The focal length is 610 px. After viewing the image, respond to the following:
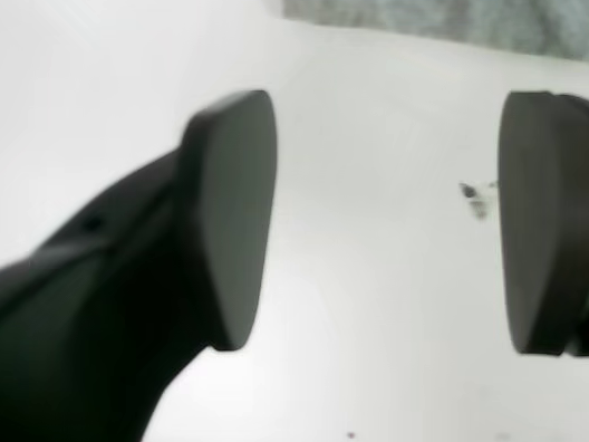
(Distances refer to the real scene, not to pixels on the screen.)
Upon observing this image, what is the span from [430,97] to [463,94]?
1.2 centimetres

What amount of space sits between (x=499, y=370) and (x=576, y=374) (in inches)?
1.14

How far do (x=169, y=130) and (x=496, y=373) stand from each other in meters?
0.14

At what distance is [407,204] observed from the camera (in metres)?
0.20

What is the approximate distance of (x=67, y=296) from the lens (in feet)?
0.24

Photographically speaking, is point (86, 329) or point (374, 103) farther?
point (374, 103)

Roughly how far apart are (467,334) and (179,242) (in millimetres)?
150

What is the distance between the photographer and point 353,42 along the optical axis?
0.658 ft

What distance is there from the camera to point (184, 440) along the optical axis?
221 millimetres

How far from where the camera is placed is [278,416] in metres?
0.22

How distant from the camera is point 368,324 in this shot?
211mm

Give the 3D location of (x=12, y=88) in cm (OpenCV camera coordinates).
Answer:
(-8.9, -4.3, 21.0)

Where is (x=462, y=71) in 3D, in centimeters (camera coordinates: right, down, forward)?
(5.8, -5.1, 19.9)

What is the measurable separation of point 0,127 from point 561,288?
189 millimetres

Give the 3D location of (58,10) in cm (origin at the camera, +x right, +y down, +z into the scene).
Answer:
(-7.4, -6.8, 20.6)

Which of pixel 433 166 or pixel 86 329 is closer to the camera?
pixel 86 329

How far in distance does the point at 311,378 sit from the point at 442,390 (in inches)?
1.80

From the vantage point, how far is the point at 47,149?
8.31 inches

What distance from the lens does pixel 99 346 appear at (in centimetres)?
7.8

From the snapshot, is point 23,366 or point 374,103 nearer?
point 23,366

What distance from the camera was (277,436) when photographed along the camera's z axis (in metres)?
0.22
